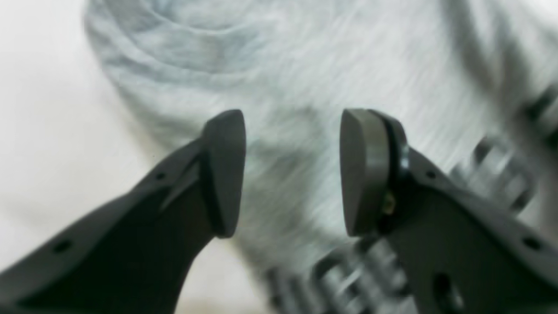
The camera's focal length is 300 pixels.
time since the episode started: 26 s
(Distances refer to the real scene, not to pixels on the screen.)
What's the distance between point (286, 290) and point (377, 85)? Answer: 137 mm
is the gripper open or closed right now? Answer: it's open.
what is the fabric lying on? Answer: it's on a pale, whitish surface.
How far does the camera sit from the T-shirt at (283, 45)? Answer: 180 mm
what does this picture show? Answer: a blurry close-up of a crumpled grey-blue piece of fabric with dark markings, lying on a pale surface with two black gripper fingers in front of it.
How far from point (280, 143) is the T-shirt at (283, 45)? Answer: 60 mm
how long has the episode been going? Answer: it's been going for 26 s.
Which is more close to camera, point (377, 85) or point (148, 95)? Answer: point (377, 85)
